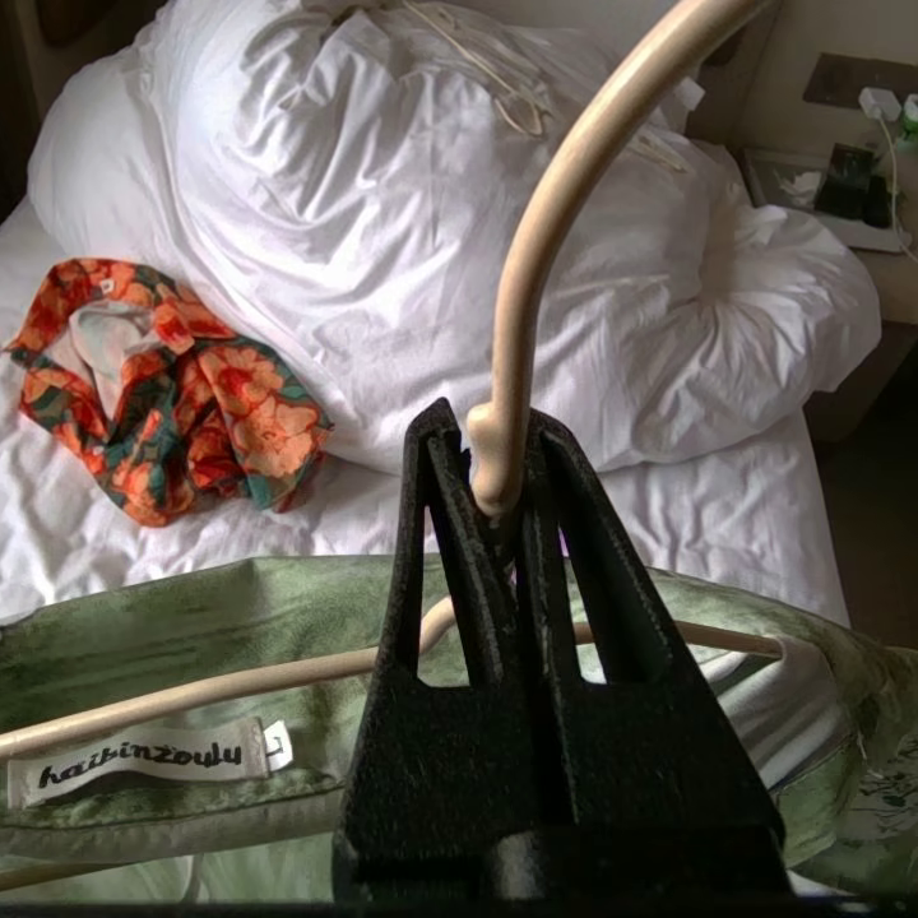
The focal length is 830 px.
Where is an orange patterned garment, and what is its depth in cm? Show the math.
Position in the image: (188, 418)
Edges: (99, 485), (219, 320)
Apparent size = √((219 − 99)² + (485 − 320)²) = 204 px
Physical size ≈ 23.0 cm
Distance = focal length × physical size / apparent size = 830 × 23.0 / 204 = 93.6 cm
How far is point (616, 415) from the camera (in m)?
0.916
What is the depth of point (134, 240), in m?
1.028
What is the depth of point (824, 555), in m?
0.963
